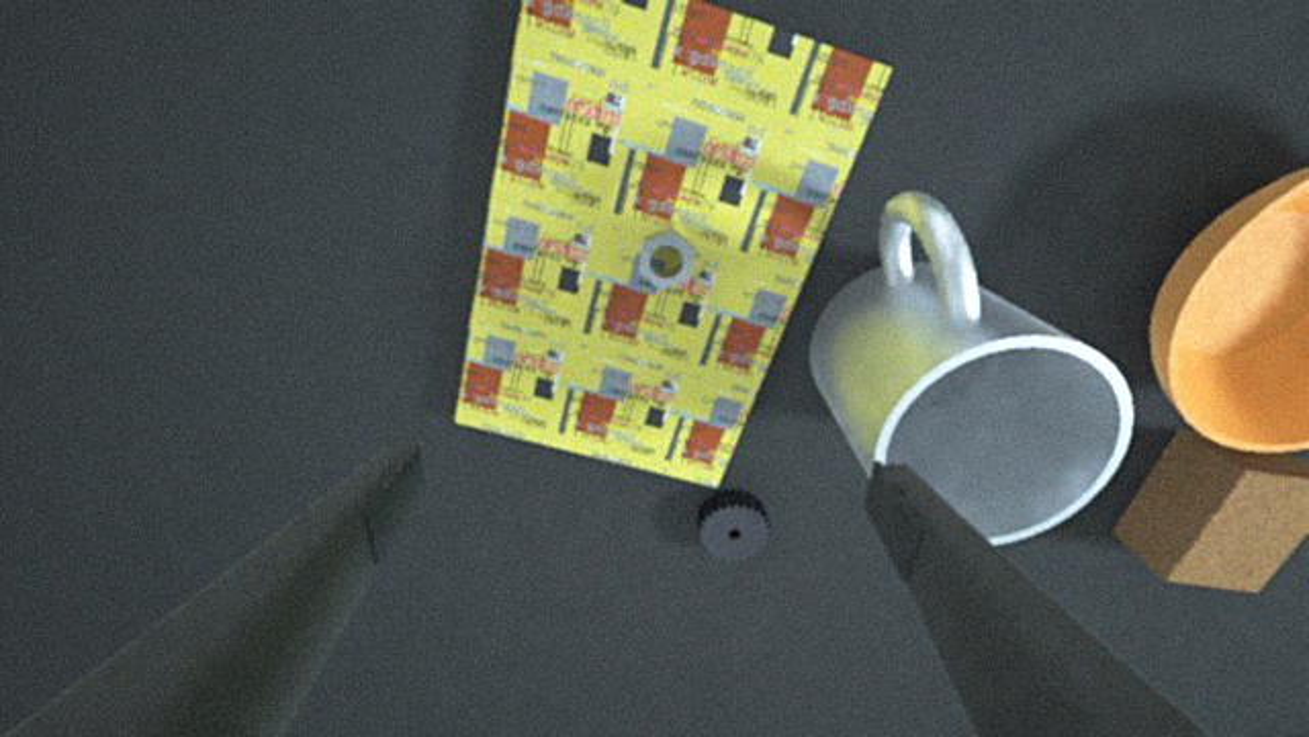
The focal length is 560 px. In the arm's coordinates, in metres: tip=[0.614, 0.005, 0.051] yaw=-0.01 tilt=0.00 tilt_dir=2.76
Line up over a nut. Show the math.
Nut: pixel (667, 275)
Going straight down, the gripper lands at: (653, 292)
Error right in the image: about 0.005 m
Error up in the image: about 0.008 m
Image right, in the arm's axes = (cos(yaw), sin(yaw)) = (cos(-0.01), sin(-0.01)) = (1.000, -0.010)
Image up, in the arm's axes = (-sin(yaw), cos(yaw)) = (0.010, 1.000)
Move = error right * image right + error up * image up = 0.005 * (1.000, -0.010) + 0.008 * (0.010, 1.000) = (0.005, 0.008) m
New position = tip + move = (0.614, 0.005) + (0.005, 0.008) = (0.619, 0.013) m
Distance to move = sqrt(0.005^2 + 0.008^2) = 0.009 m
Lined up before moving (within 0.02 m)? 0.009 < 0.02, so yes
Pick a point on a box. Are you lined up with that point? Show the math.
Box: pixel (1217, 512)
Going straight down, the gripper lands at: (653, 292)
Error right in the image: about 0.242 m
Error up in the image: about -0.081 m
Image right, in the arm's axes = (cos(yaw), sin(yaw)) = (cos(-0.01), sin(-0.01)) = (1.000, -0.010)
Image up, in the arm's axes = (-sin(yaw), cos(yaw)) = (0.010, 1.000)
Move = error right * image right + error up * image up = 0.242 * (1.000, -0.010) + (-0.081) * (0.010, 1.000) = (0.241, -0.083) m
New position = tip + move = (0.614, 0.005) + (0.241, -0.083) = (0.855, -0.078) m
Distance to move = sqrt(0.241^2 + (-0.083)^2) = 0.255 m
Lined up (within 0.02 m)? 0.255 >= 0.02, so no
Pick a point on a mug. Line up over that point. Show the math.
Mug: pixel (984, 412)
Going straight down, the gripper lands at: (653, 292)
Error right in the image: about 0.135 m
Error up in the image: about -0.041 m
Image right, in the arm's axes = (cos(yaw), sin(yaw)) = (cos(-0.01), sin(-0.01)) = (1.000, -0.010)
Image up, in the arm's axes = (-sin(yaw), cos(yaw)) = (0.010, 1.000)
Move = error right * image right + error up * image up = 0.135 * (1.000, -0.010) + (-0.041) * (0.010, 1.000) = (0.135, -0.042) m
New position = tip + move = (0.614, 0.005) + (0.135, -0.042) = (0.749, -0.037) m
Distance to move = sqrt(0.135^2 + (-0.042)^2) = 0.141 m
Lined up before moving (within 0.02 m)? 0.141 >= 0.02, so no
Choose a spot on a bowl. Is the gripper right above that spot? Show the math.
Bowl: pixel (1242, 324)
Going straight down, the gripper lands at: (653, 292)
Error right in the image: about 0.244 m
Error up in the image: about -0.007 m
Image right, in the arm's axes = (cos(yaw), sin(yaw)) = (cos(-0.01), sin(-0.01)) = (1.000, -0.010)
Image up, in the arm's axes = (-sin(yaw), cos(yaw)) = (0.010, 1.000)
Move = error right * image right + error up * image up = 0.244 * (1.000, -0.010) + (-0.007) * (0.010, 1.000) = (0.244, -0.009) m
New position = tip + move = (0.614, 0.005) + (0.244, -0.009) = (0.858, -0.004) m
Distance to move = sqrt(0.244^2 + (-0.009)^2) = 0.244 m
Lined up (within 0.02 m)? 0.244 >= 0.02, so no
